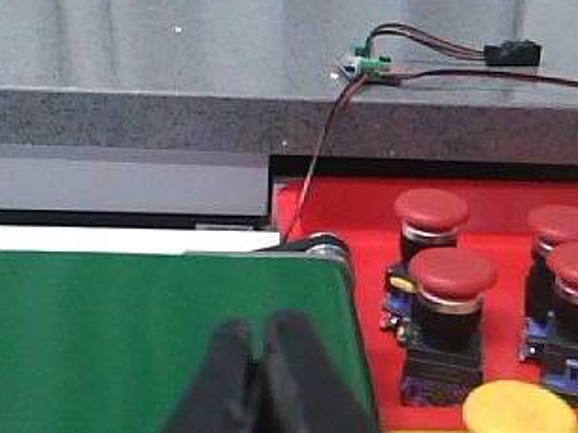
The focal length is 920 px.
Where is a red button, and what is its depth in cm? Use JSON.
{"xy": [458, 275], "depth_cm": 40.5}
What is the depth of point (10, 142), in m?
0.60
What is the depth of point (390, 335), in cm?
50.2
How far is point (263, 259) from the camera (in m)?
0.43
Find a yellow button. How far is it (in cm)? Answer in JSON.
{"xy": [526, 422], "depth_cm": 31.2}
